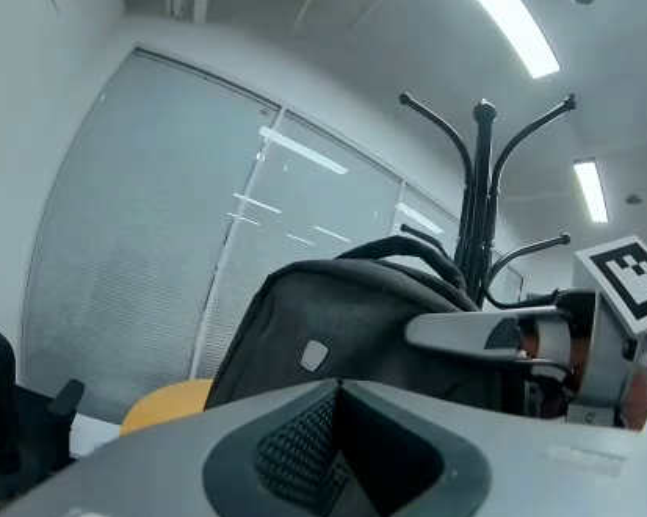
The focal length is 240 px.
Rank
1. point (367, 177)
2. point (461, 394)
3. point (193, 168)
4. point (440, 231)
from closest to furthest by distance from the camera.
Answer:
point (461, 394)
point (193, 168)
point (367, 177)
point (440, 231)

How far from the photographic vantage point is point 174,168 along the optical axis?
117.5 cm

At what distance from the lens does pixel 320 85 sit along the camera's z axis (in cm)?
155.7

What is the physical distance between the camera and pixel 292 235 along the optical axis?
58.24 inches

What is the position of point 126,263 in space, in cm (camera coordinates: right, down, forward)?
(-105.2, 1.9, 106.3)

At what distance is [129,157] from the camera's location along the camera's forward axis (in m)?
1.058

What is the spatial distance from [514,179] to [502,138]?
2.284 feet

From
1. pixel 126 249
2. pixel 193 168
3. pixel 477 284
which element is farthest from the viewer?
pixel 193 168

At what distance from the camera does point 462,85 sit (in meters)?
1.674

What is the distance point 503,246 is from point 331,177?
280.9 cm

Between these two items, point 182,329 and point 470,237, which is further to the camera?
point 182,329

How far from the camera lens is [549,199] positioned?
7.872 feet

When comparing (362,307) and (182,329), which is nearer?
(362,307)

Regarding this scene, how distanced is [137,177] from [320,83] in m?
1.393

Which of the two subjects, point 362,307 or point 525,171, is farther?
point 525,171

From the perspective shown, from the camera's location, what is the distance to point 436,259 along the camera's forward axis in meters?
0.209

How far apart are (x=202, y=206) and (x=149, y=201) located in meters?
0.296

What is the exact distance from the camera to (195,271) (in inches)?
48.33

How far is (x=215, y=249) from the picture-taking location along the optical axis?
4.192 feet

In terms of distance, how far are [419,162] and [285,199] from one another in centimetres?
134.3

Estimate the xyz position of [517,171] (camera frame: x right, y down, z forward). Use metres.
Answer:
(2.332, -1.086, 2.272)

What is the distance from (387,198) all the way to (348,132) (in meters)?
0.594

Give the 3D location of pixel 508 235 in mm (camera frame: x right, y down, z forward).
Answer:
(2707, -361, 2914)
